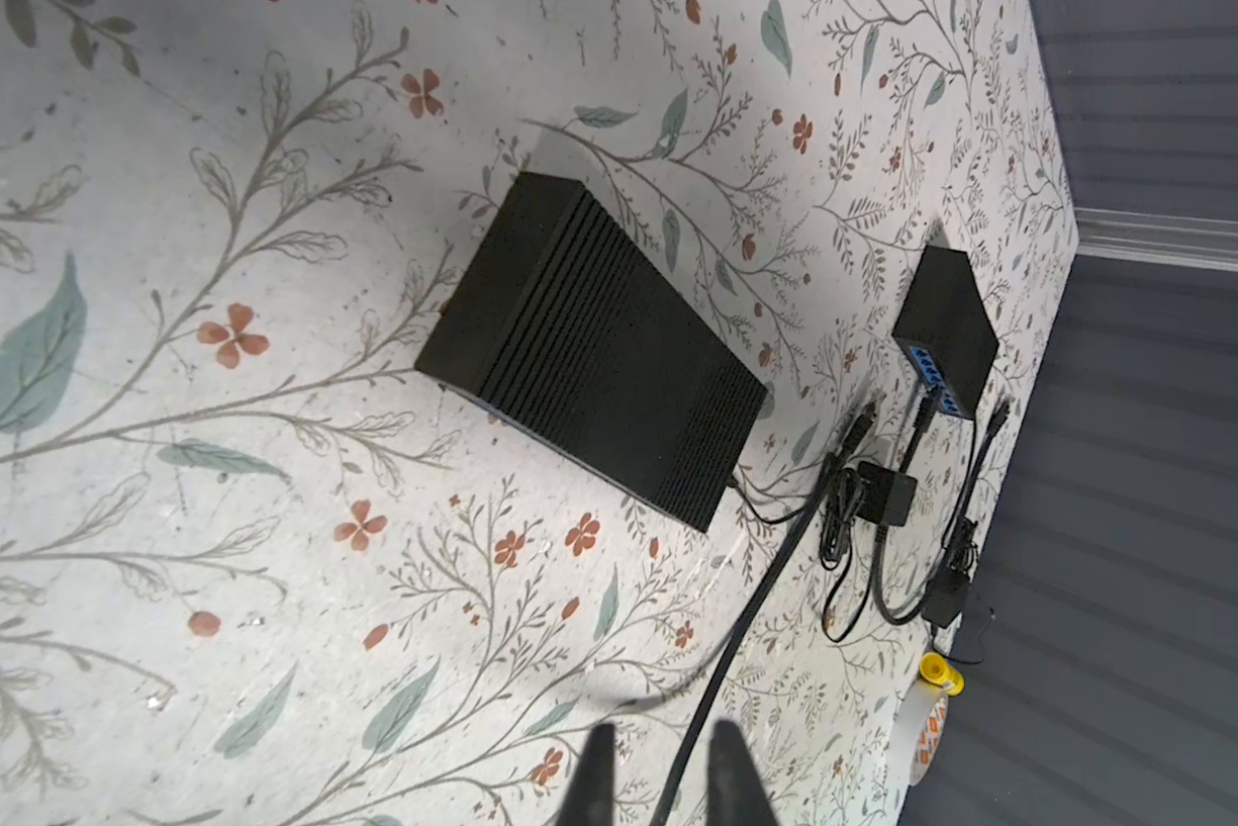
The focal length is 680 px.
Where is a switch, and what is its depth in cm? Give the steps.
Location: (593, 366)
Edge pixels: (555, 449), (659, 272)
Apparent span = sqrt((659 - 555)**2 + (449 - 272)**2) = 205 px
Real span ~ 6.5 cm
Distance = focal length * real span / apparent span = 680 * 6.5 / 205 = 21.6 cm
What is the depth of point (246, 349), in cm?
16.5
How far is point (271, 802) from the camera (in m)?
0.196
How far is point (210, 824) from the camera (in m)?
0.184
